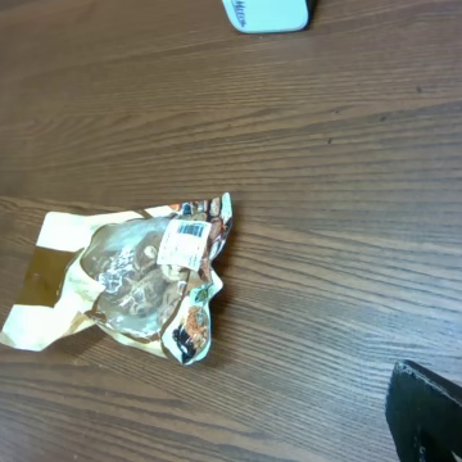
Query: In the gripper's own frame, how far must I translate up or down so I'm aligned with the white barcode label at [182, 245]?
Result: Down 9.3 cm.
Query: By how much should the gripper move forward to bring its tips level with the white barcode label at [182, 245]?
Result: 25.2 cm.
